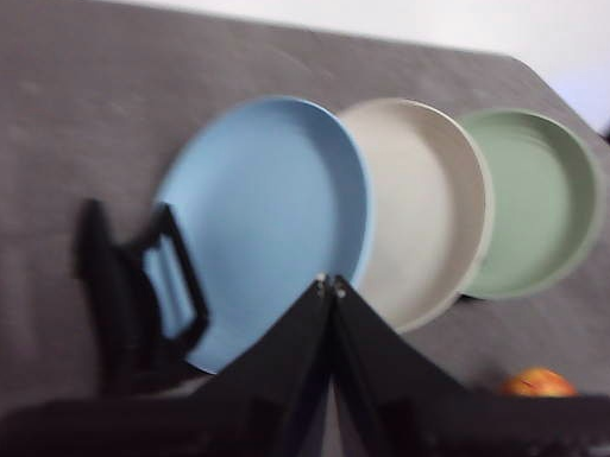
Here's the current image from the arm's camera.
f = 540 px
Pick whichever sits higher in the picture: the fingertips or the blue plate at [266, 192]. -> the blue plate at [266, 192]
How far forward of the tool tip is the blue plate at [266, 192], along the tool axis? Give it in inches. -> 10.2
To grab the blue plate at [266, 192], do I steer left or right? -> left
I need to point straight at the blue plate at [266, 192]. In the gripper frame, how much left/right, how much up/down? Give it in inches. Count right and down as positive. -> -1.8, 2.9
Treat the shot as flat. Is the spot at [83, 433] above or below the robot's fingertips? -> below
